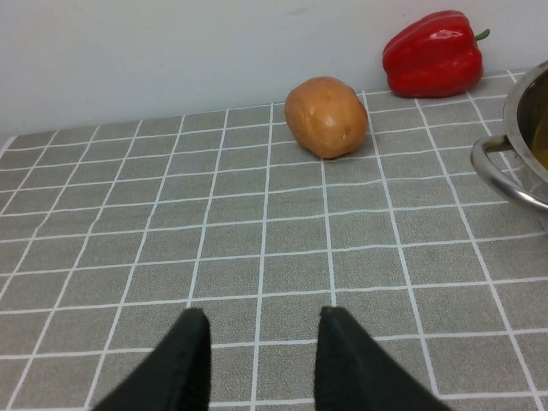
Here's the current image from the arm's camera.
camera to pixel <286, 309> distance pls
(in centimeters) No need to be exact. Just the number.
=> 33
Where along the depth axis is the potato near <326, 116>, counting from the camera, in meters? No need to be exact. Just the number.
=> 0.44
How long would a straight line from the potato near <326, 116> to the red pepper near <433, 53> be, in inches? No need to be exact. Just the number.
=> 6
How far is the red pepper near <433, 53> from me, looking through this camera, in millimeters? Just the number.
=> 509
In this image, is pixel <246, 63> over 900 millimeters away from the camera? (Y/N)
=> N
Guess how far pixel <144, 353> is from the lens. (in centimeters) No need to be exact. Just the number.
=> 32
